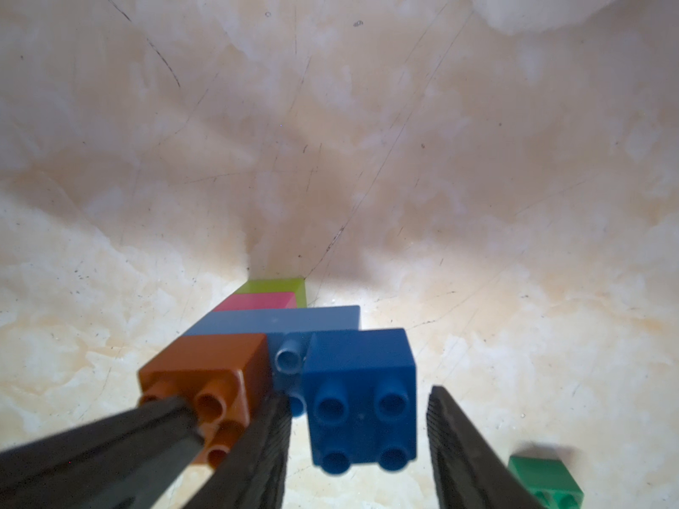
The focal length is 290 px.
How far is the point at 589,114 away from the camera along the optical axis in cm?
12.8

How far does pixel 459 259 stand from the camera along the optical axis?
14.7 centimetres

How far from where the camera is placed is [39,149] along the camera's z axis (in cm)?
15.4

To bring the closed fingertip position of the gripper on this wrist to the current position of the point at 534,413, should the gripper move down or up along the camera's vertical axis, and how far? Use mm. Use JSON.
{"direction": "down", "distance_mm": 38}

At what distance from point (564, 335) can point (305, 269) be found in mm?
146

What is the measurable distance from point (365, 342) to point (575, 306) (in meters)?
0.132

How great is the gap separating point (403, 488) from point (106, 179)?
0.239 m

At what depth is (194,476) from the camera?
7.57 inches

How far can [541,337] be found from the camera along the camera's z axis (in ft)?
0.500

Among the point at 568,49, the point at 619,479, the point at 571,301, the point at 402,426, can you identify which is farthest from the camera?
the point at 619,479

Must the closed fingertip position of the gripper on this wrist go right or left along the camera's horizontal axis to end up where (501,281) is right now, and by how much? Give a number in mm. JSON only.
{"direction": "right", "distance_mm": 80}

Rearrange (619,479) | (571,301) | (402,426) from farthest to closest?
(619,479)
(571,301)
(402,426)

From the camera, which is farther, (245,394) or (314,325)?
(314,325)

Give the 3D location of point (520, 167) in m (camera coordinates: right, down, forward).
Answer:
(0.089, -0.040, 0.135)

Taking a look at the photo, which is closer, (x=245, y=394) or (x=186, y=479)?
(x=245, y=394)

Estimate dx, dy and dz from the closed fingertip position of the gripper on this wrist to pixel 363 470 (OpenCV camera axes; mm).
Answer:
(9, 76, 84)

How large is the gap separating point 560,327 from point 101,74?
0.866 ft

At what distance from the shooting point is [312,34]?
0.430 feet

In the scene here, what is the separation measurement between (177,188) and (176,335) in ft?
0.257

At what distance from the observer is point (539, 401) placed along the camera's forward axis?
0.527 feet

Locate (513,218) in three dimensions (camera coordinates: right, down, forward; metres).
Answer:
(0.088, -0.017, 0.140)

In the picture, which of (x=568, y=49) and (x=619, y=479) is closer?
(x=568, y=49)

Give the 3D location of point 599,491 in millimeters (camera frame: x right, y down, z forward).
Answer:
(161, 137, 170)

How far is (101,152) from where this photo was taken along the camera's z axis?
151 millimetres

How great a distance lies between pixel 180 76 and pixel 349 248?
0.369 feet

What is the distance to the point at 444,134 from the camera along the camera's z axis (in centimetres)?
13.5

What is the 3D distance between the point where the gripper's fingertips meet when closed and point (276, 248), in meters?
0.088
